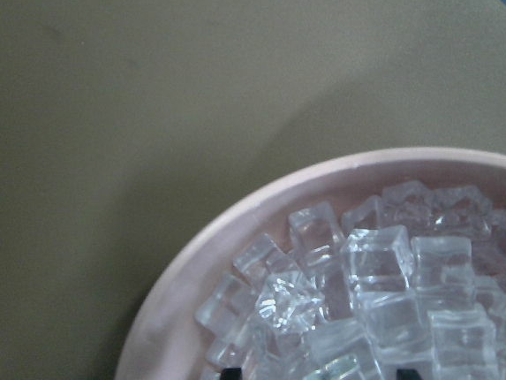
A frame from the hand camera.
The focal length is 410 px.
Input: In the real world, how wide is the ice at [388, 284] (cm)?
Output: 3cm
Input: How far into the scene is the pink bowl at [265, 199], counting from the camera (cm)?
Output: 12cm
